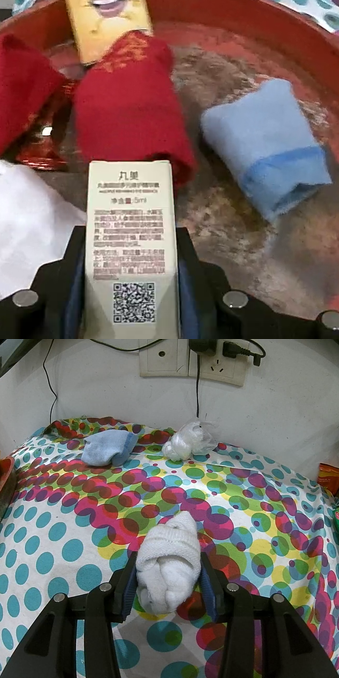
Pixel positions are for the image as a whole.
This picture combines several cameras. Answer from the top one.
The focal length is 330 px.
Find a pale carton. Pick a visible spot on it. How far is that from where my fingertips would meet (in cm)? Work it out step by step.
Where the fingertips would meet: pixel (128, 230), depth: about 13.1 cm
Pale carton: pixel (130, 255), depth: about 9.6 cm
Ahead = object depth - fingertip depth = 9.6 - 13.1 = -3.5 cm
Right of the fingertips: about 0.1 cm
Down from the fingertips: about -0.1 cm
Total distance = sqrt(ahead^2 + right^2 + down^2) = sqrt((-3.5)^2 + 0.1^2 + (-0.1)^2) = 3.5 cm
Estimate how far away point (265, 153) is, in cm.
14.8
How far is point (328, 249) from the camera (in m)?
0.16
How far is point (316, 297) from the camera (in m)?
0.14
